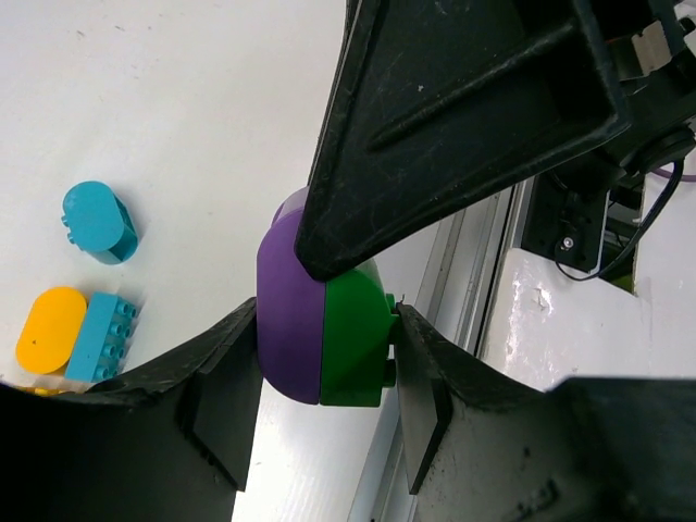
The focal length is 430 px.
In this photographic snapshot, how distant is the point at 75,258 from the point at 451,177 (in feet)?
1.15

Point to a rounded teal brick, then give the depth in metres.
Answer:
[98,223], 0.329 metres

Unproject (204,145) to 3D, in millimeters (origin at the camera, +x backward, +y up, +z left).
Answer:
(-395, 111, 133)

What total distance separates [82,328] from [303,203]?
0.27 metres

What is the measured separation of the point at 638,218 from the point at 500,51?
42.8 cm

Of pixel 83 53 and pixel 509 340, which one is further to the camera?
pixel 83 53

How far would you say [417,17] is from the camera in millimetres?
91

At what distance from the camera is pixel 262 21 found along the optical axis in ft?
1.48

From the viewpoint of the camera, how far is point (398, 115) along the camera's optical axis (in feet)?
0.32

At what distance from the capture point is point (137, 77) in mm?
412

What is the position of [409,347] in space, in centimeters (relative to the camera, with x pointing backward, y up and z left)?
(-11.1, -2.1, -1.6)

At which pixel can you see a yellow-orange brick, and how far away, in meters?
[48, 325], 0.300 meters

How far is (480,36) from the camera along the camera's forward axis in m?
0.09

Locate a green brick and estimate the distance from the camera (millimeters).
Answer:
(353, 336), 123 millimeters

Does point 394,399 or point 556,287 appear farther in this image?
point 556,287

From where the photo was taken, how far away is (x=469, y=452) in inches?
2.31

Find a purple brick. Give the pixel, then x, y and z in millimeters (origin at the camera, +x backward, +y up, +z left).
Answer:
(288, 325), at (-122, -17, 17)

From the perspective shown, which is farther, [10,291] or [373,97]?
[10,291]

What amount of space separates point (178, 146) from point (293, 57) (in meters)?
0.15

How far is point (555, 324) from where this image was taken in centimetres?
37.0

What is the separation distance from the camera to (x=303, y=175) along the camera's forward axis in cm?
39.6
